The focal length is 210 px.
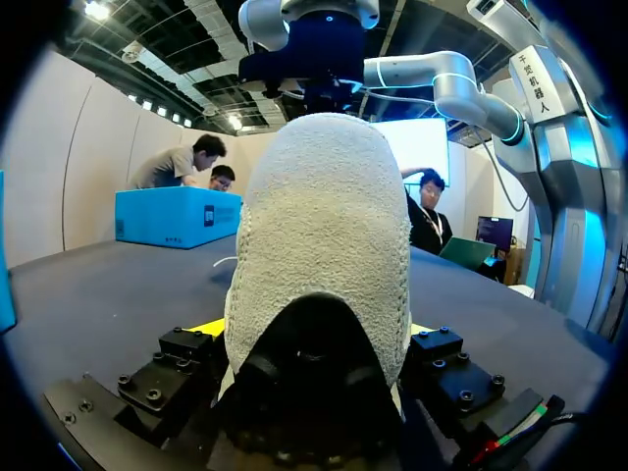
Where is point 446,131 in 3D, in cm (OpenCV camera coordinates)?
(121.4, -97.5, 139.3)

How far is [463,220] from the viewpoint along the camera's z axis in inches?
81.01

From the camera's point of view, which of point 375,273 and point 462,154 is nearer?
point 375,273

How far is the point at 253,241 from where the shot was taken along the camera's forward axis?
72mm

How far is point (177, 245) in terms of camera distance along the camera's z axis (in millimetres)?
403

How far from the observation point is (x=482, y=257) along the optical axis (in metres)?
0.84

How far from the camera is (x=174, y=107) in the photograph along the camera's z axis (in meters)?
3.29

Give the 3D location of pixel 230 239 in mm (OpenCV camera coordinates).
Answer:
(-241, -1, 578)

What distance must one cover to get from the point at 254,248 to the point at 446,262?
52.3 cm

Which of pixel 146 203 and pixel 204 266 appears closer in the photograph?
pixel 204 266

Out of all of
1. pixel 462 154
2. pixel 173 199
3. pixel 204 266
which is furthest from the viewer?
pixel 462 154

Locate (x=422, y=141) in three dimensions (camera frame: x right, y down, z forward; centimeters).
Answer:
(100.0, -89.3, 154.1)

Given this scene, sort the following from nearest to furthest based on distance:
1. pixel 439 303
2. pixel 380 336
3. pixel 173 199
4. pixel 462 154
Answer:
pixel 380 336 < pixel 439 303 < pixel 173 199 < pixel 462 154

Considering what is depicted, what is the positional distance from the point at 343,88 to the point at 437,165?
1752 millimetres

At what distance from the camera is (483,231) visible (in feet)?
6.27

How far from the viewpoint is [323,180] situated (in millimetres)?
74

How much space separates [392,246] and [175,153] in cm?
133.9

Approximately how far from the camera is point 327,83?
0.558 feet

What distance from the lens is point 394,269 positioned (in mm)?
69

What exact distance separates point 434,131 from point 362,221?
2.01 meters

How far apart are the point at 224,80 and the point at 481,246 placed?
5.04 meters

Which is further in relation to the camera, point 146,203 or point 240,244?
point 146,203

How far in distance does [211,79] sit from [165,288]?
16.112 ft
